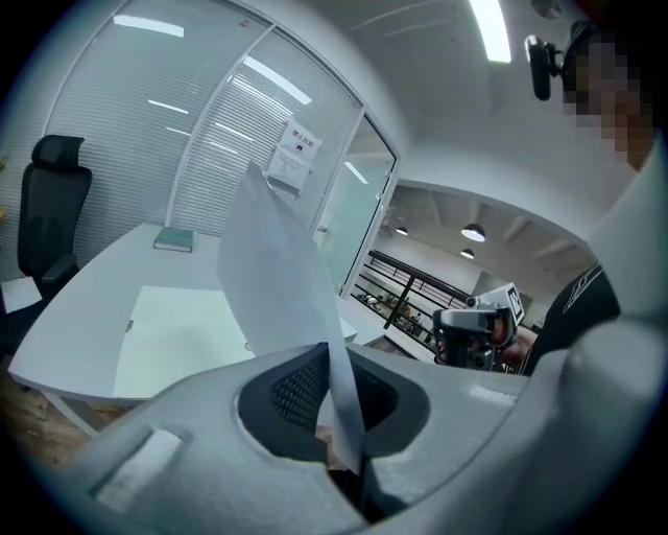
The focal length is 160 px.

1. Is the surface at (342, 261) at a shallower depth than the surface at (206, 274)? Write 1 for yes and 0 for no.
0
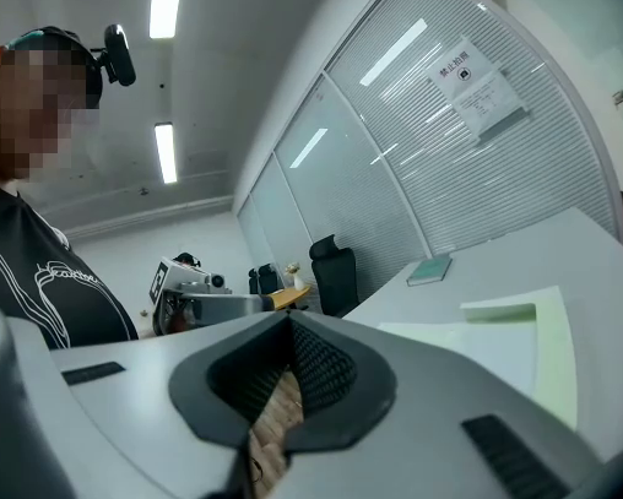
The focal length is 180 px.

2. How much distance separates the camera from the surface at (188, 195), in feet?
around 11.9 ft
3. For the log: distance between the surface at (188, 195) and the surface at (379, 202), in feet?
around 13.7 ft
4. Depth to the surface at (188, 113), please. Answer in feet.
around 6.9 ft
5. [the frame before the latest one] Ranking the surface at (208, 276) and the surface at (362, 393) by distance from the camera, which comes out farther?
the surface at (208, 276)
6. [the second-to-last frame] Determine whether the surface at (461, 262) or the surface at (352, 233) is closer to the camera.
the surface at (352, 233)
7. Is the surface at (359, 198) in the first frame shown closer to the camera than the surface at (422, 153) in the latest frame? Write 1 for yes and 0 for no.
0
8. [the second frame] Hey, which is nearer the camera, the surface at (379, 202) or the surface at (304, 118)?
the surface at (379, 202)
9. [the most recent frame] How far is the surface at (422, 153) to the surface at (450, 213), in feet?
around 1.3 ft
